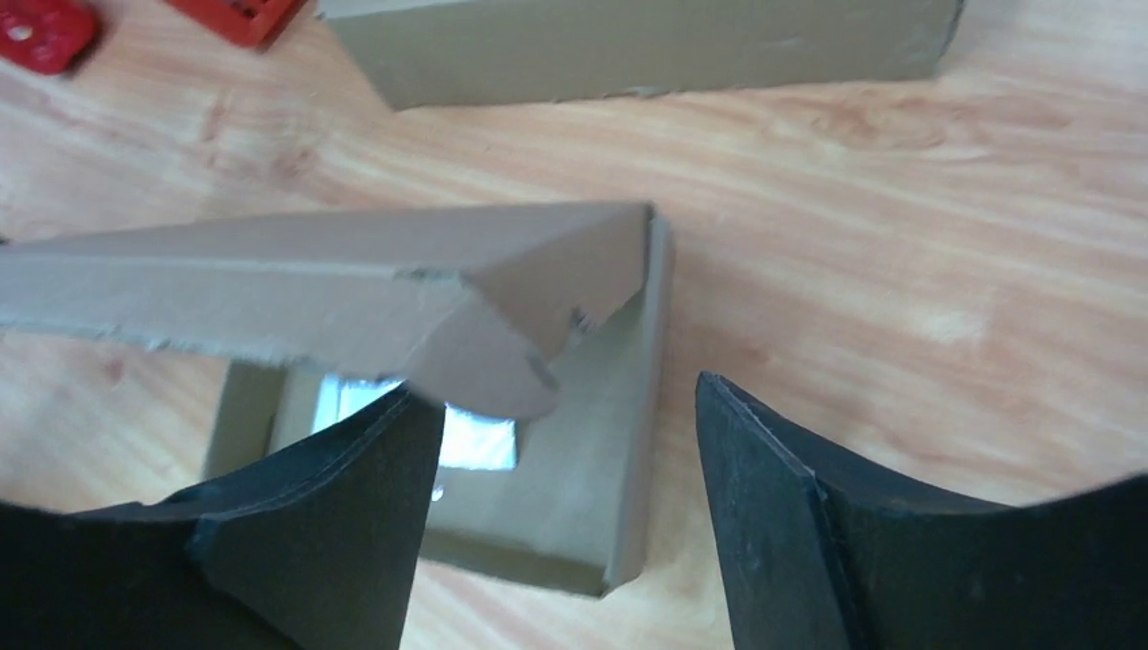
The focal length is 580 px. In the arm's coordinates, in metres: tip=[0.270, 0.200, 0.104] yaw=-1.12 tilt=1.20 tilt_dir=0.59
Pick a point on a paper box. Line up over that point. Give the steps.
Paper box: at (496, 304)
Where the gripper would land: (545, 392)
Error right in the picture ≈ 0.006 m, ignoring height (the point only appears left of the landing spot because of the viewpoint)
Error up in the picture ≈ 0.010 m
Picture right, in the arm's axes = (cos(yaw), sin(yaw)) = (cos(-1.12), sin(-1.12)) = (0.436, -0.900)
Picture up, in the arm's axes = (-sin(yaw), cos(yaw)) = (0.900, 0.436)
Move = error right · picture right + error up · picture up = 0.006 · (0.436, -0.900) + 0.010 · (0.900, 0.436) = (0.012, -0.001) m
Goal = tip + move = (0.270, 0.200) + (0.012, -0.001) = (0.282, 0.199) m
Length of the move = √(0.012² + (-0.001)²) = 0.012 m
Lined up already (within 0.02 m)? 0.012 < 0.02, so yes
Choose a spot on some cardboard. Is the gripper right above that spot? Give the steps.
Cardboard: at (440, 50)
Where the gripper would land: (545, 392)
Error right in the picture ≈ -0.072 m
Error up in the picture ≈ 0.170 m
Picture right, in the arm's axes = (cos(yaw), sin(yaw)) = (cos(-1.12), sin(-1.12)) = (0.436, -0.900)
Picture up, in the arm's axes = (-sin(yaw), cos(yaw)) = (0.900, 0.436)
Move = error right · picture right + error up · picture up = -0.072 · (0.436, -0.900) + 0.170 · (0.900, 0.436) = (0.122, 0.139) m
Goal = tip + move = (0.270, 0.200) + (0.122, 0.139) = (0.392, 0.339) m
Length of the move = √(0.122² + 0.139²) = 0.185 m
Lined up (within 0.02 m)? 0.185 ≥ 0.02, so no
